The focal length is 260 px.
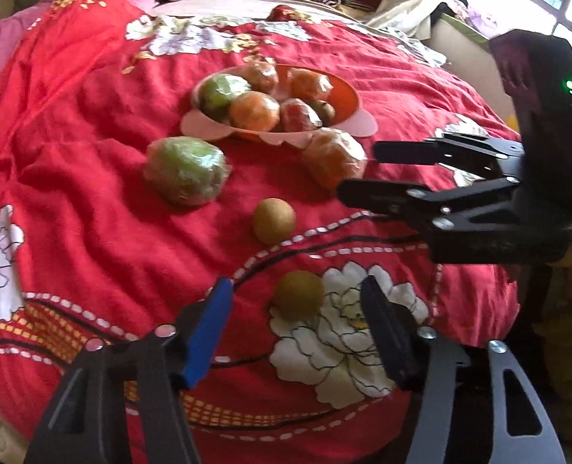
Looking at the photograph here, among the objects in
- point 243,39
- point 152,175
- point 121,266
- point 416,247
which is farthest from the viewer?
point 243,39

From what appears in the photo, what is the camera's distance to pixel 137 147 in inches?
6.70

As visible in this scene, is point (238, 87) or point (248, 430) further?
point (238, 87)

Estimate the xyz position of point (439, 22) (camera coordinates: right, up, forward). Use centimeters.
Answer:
(113.8, 155.3, 116.4)

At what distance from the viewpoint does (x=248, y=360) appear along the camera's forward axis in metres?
0.112

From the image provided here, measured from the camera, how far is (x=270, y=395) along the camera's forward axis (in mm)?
107

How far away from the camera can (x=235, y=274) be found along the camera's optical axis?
0.460ft

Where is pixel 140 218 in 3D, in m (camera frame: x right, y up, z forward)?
(-0.088, 0.007, 0.138)

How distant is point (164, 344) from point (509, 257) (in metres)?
0.134

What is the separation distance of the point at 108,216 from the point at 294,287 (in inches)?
4.61

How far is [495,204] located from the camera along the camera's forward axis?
0.087 m

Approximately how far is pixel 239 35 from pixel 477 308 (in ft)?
1.538

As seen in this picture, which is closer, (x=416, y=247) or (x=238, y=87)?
(x=416, y=247)

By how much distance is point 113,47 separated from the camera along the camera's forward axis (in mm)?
273

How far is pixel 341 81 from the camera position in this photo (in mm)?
231

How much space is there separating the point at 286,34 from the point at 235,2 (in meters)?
0.593

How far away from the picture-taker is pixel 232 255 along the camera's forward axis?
5.75 inches

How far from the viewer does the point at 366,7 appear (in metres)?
1.203

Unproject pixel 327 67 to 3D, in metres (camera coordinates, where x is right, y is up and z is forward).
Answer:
(0.054, 0.221, 0.291)

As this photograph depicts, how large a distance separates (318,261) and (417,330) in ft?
0.272

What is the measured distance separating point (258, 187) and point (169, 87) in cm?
15.5

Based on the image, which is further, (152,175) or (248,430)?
(152,175)

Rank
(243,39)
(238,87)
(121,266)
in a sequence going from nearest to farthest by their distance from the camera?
(121,266) → (238,87) → (243,39)
